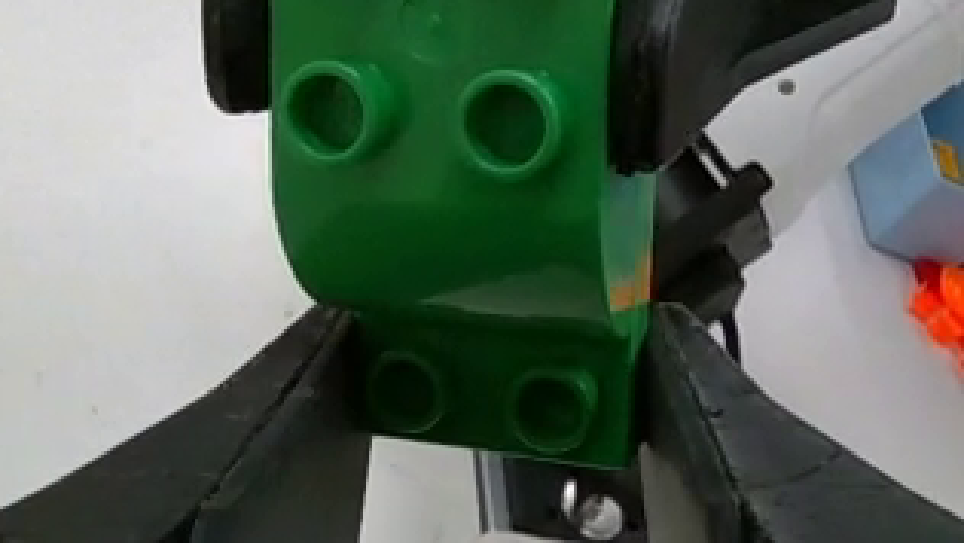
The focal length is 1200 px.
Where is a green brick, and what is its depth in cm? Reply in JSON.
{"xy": [453, 205], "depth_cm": 10.9}
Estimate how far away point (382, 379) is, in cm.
13.4
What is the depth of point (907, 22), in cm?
46.7
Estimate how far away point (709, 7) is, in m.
0.11
